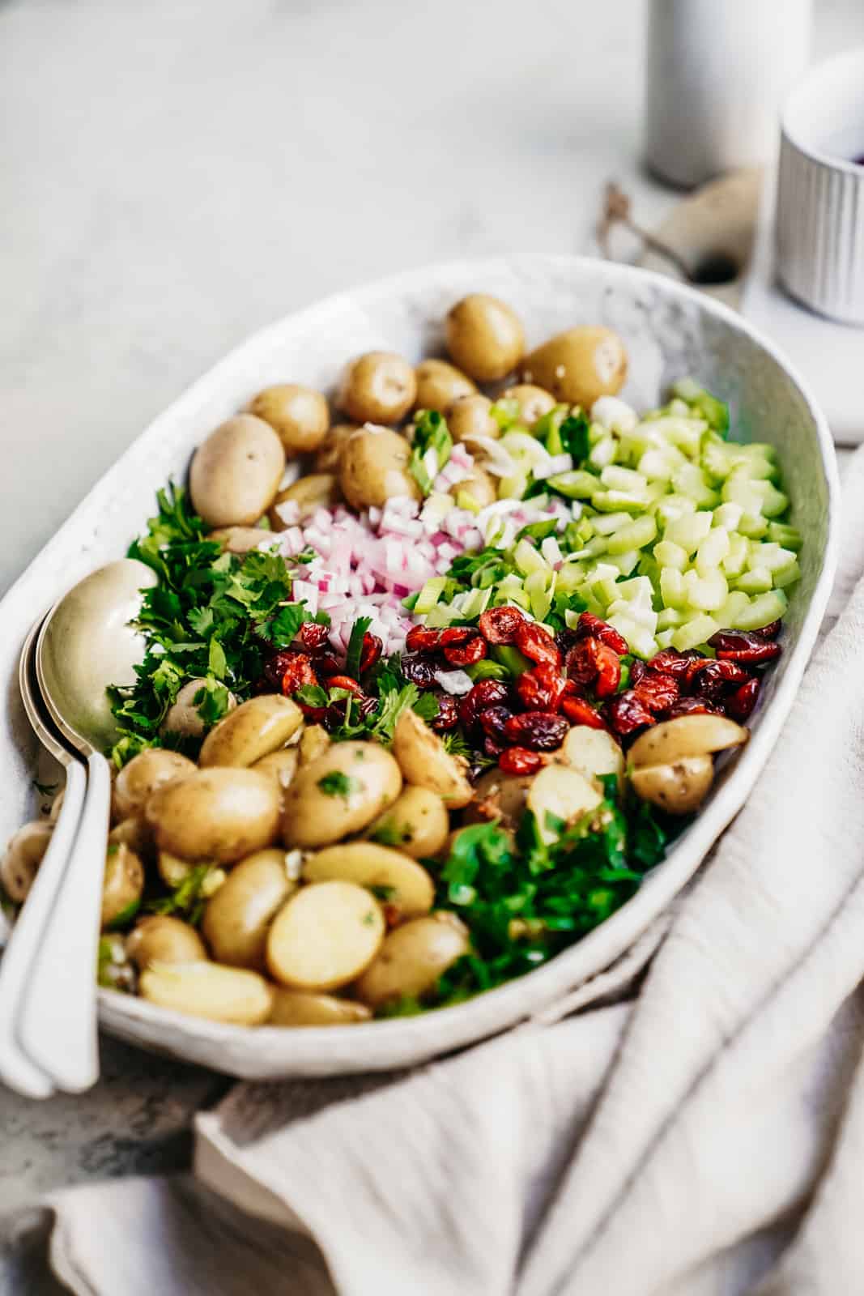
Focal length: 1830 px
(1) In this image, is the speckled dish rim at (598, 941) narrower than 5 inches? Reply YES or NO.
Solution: NO.
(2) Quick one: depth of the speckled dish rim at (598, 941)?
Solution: 24.4 inches.
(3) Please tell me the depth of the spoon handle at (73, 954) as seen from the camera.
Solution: 23.9 inches.
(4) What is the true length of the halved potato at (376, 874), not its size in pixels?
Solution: 1.8 inches.
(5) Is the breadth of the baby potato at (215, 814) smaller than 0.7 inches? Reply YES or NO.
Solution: NO.
